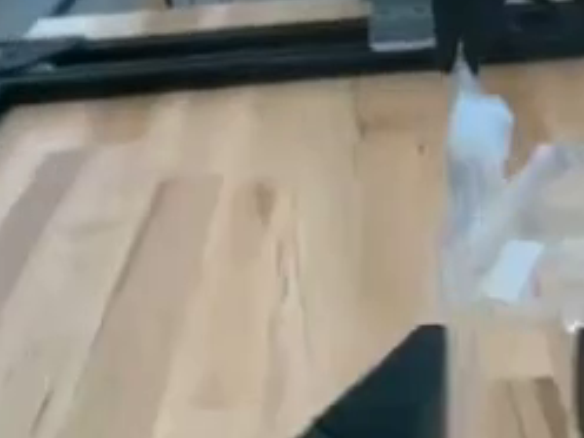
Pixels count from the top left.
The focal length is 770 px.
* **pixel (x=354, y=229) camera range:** 440 millimetres
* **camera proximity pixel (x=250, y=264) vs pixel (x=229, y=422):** pixel (x=229, y=422)
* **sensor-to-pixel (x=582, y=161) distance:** 455 millimetres
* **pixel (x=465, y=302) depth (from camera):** 375 millimetres
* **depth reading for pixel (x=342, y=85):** 586 millimetres
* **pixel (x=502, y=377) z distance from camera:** 331 millimetres
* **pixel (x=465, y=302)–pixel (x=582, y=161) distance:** 146 millimetres
